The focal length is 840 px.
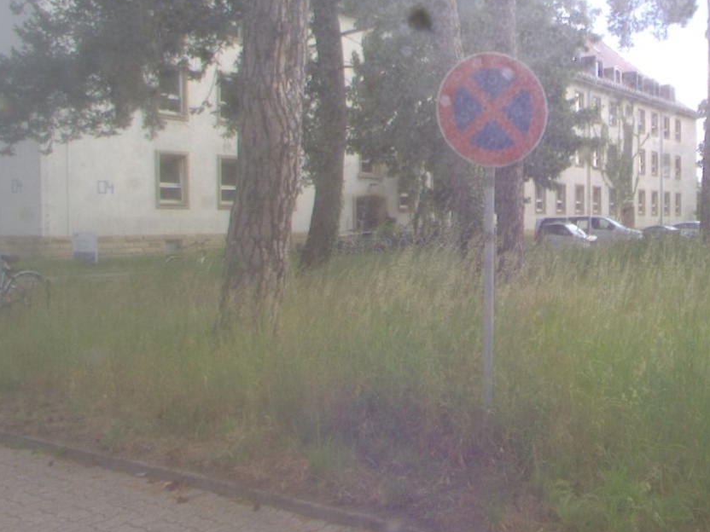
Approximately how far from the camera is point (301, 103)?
748 cm

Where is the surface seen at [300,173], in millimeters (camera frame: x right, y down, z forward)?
(-435, -771, 7393)

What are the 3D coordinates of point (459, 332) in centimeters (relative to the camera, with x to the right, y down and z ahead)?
(75, 45, 589)

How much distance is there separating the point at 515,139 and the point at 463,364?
6.18ft

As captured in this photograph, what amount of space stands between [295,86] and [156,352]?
7.97 ft

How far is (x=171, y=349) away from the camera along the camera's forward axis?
6.41 meters

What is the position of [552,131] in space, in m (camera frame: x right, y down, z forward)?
(1.05, -0.69, 4.35)

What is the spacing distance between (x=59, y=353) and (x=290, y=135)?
7.91 feet

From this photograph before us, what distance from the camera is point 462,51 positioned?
10890mm

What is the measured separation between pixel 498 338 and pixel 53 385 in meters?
3.53

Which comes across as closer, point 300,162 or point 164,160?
point 300,162

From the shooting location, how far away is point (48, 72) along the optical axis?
17.5 metres

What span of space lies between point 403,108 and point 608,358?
30.3 m

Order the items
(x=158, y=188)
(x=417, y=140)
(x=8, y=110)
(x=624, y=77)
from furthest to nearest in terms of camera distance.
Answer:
1. (x=624, y=77)
2. (x=158, y=188)
3. (x=417, y=140)
4. (x=8, y=110)

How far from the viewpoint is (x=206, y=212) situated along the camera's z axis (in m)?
37.0

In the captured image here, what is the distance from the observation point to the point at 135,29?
32.5 feet

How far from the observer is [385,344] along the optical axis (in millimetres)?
5223

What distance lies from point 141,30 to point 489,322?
608cm

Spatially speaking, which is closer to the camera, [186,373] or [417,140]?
[186,373]

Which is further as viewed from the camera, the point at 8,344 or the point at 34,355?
the point at 8,344

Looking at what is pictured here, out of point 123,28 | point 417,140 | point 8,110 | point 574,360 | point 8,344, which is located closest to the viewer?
point 574,360

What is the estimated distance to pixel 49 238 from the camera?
105 feet

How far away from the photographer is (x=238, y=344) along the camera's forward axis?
20.5ft
